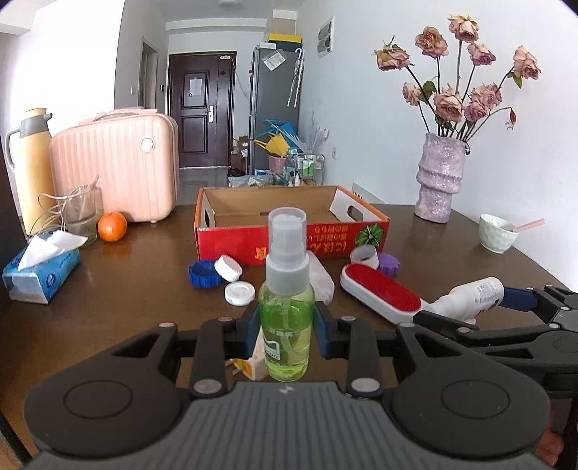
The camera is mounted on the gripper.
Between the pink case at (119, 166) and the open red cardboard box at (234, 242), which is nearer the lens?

The open red cardboard box.

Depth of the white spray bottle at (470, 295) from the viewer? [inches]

About 6.6 inches.

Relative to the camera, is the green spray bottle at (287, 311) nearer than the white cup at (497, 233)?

Yes.

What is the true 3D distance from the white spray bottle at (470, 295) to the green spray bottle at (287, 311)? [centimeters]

About 14.4 centimeters.

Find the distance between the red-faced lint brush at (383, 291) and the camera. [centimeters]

About 33.7 centimeters.

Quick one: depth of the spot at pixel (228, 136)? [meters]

About 4.446 meters.

